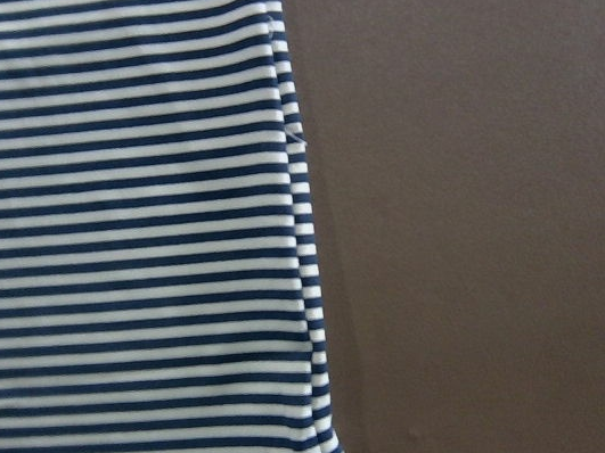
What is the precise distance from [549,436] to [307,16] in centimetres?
15.1

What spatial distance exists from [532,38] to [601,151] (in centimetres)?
4.1

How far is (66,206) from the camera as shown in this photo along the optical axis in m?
0.17

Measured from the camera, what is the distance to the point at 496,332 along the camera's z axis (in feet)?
0.54

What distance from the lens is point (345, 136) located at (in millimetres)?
166

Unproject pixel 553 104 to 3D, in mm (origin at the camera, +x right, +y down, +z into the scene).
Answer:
(78, -38, 165)

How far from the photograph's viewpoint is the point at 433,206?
16.5 cm

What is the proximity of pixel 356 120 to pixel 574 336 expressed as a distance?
0.312 feet

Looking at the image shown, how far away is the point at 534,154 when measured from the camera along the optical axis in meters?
0.17

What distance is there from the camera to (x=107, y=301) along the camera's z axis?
0.17 metres

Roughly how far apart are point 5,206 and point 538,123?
0.17m

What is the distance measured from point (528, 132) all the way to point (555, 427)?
9.1 centimetres

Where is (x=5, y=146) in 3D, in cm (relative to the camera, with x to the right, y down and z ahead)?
(-9.7, -2.6, 17.0)

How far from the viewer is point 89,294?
0.17 meters

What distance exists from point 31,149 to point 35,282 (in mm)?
43

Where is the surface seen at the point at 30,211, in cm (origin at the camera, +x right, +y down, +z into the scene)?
(-8.7, -0.5, 16.8)

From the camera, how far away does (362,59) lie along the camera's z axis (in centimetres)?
16.7

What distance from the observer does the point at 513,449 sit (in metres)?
0.16
